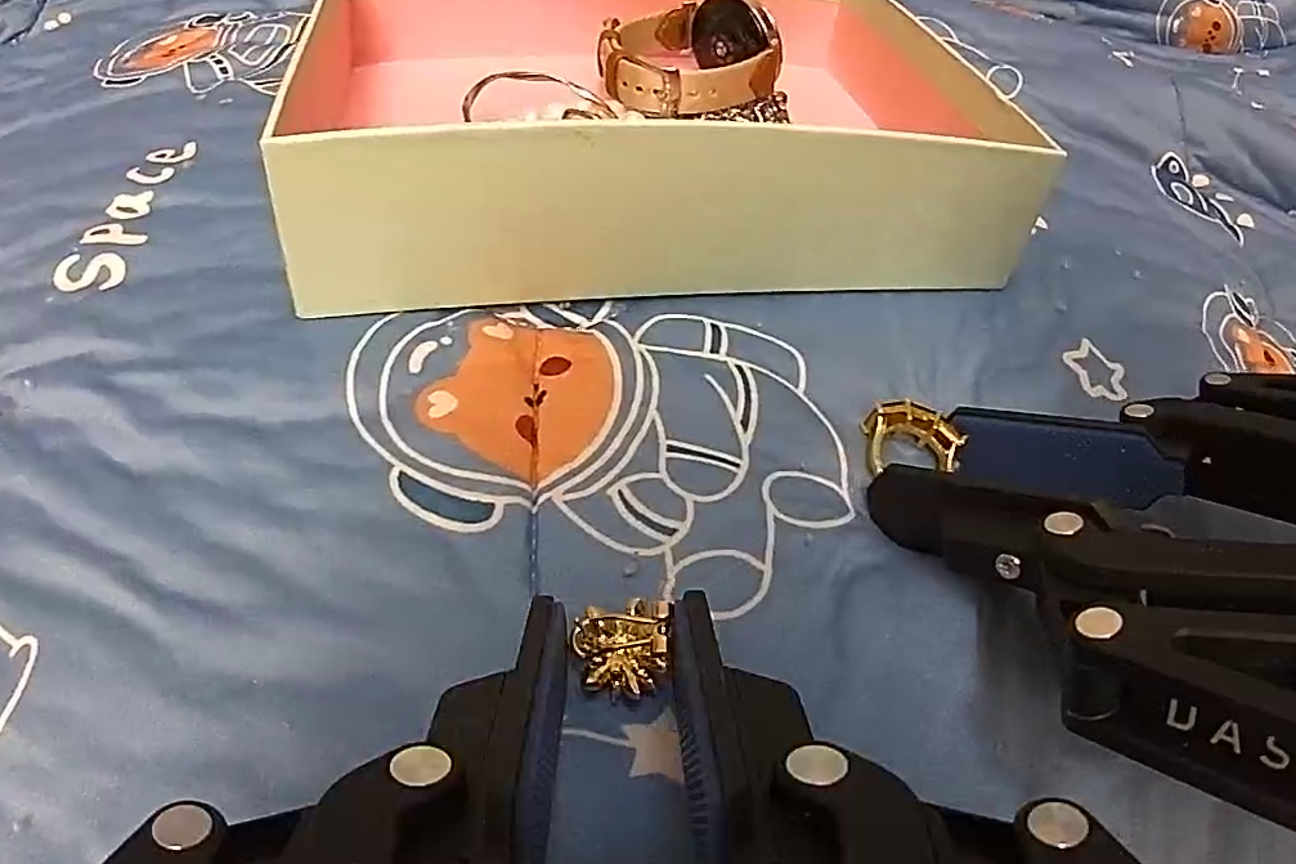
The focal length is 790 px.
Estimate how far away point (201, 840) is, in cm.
6.3
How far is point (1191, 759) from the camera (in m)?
0.074
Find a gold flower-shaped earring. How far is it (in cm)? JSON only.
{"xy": [622, 645], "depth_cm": 12.7}
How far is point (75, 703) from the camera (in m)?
0.103
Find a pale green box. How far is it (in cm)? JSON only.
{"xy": [653, 223], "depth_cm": 17.7}
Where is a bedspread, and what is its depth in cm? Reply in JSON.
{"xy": [110, 345], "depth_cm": 16.1}
